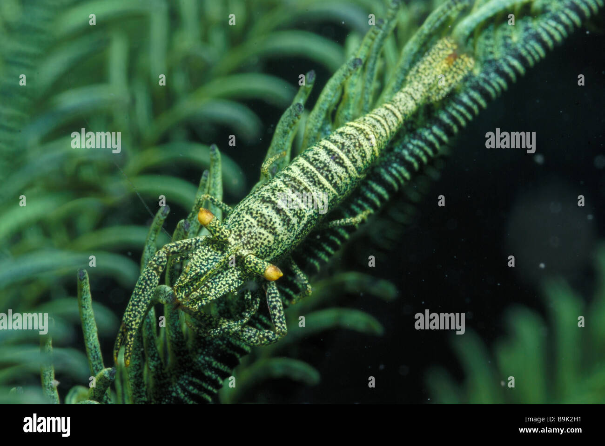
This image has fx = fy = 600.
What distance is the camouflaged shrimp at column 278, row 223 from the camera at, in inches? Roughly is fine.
1 inch
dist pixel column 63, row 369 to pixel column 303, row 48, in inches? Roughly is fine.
1 inch
